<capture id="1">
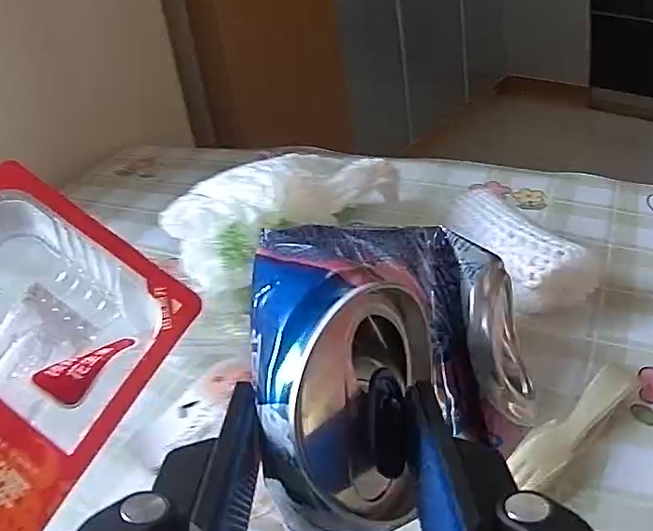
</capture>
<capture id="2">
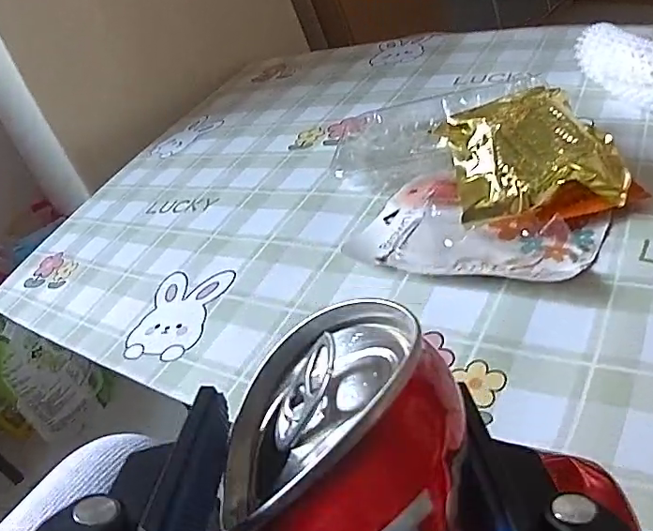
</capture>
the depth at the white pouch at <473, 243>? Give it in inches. 14.2 inches
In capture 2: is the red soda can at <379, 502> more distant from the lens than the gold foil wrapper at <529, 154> no
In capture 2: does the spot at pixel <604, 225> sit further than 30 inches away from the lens no
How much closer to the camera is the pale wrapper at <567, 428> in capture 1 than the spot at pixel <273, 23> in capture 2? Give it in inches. 24.0 inches
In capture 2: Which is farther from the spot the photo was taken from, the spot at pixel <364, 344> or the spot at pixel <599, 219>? the spot at pixel <599, 219>
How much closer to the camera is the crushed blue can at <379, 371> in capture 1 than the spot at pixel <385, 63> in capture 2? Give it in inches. 21.9 inches
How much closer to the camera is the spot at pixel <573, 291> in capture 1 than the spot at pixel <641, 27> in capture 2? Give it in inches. 6.8 inches
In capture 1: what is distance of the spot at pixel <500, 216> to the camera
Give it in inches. 15.9 inches
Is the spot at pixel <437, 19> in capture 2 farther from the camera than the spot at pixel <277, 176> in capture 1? yes
